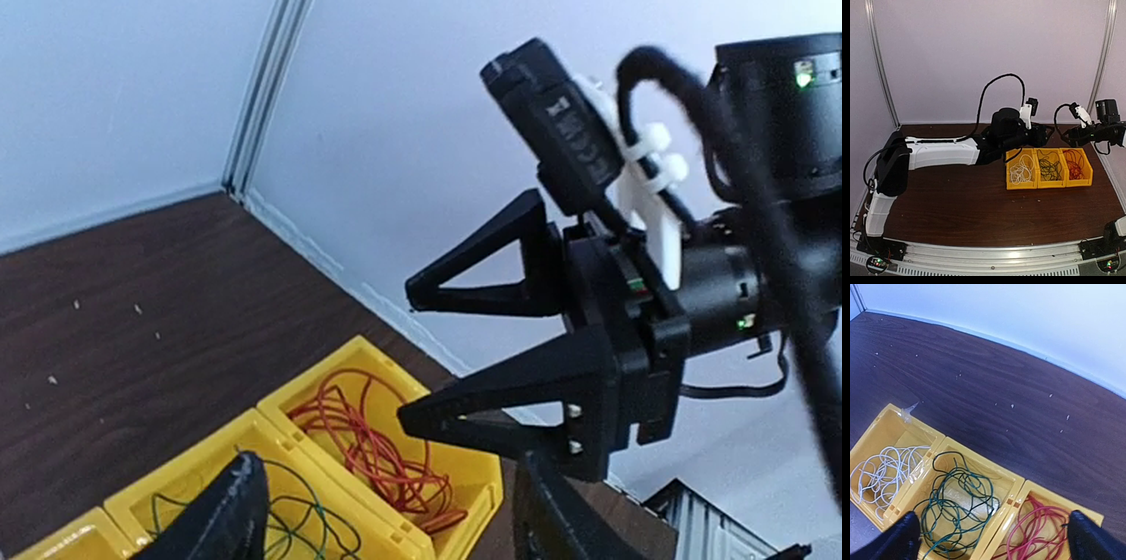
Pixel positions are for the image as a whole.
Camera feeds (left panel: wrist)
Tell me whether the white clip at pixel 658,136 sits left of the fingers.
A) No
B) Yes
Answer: A)
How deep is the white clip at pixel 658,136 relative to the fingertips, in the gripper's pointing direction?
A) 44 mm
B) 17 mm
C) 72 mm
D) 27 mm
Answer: C)
